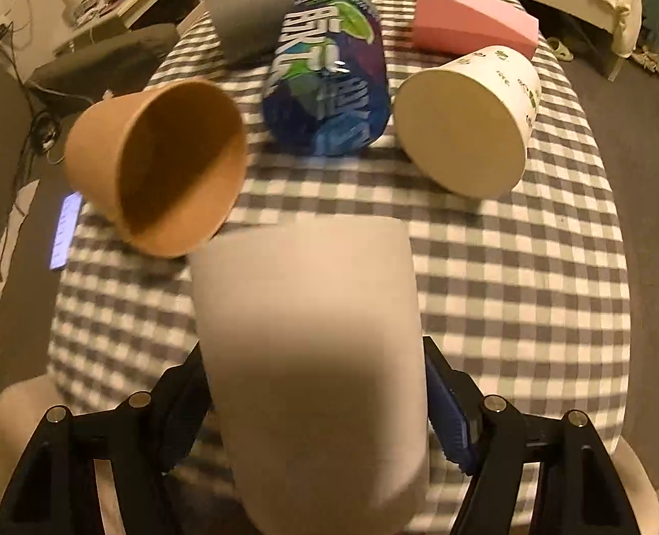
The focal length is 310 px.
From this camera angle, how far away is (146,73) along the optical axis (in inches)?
19.57

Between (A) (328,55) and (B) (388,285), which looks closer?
(B) (388,285)

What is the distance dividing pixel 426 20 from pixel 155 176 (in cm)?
22.2

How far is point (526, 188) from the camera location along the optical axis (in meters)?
0.157

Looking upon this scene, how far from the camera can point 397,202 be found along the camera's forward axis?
0.539 ft

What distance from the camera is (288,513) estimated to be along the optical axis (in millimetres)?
70

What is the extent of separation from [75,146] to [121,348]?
0.121 m

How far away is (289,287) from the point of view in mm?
67

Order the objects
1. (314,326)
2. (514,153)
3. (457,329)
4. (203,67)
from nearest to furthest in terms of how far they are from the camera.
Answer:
(314,326) < (514,153) < (457,329) < (203,67)

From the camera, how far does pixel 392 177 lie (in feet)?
0.556

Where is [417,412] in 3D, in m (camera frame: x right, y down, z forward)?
(0.025, 0.041, 0.080)

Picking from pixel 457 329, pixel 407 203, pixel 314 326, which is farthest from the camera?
pixel 407 203

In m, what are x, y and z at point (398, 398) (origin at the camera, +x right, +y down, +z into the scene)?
(0.018, 0.034, 0.076)

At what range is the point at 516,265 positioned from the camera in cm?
14.5

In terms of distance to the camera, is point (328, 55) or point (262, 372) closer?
point (262, 372)

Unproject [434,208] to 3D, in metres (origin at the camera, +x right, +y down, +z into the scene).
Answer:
(0.057, -0.032, 0.161)

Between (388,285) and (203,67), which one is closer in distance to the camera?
(388,285)

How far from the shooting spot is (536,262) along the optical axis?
144mm

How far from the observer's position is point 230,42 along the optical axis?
0.182 metres

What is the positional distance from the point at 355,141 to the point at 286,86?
0.054 meters

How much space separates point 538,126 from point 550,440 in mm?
202

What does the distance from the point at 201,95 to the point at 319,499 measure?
0.172 m

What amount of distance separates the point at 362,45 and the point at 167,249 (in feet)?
0.479
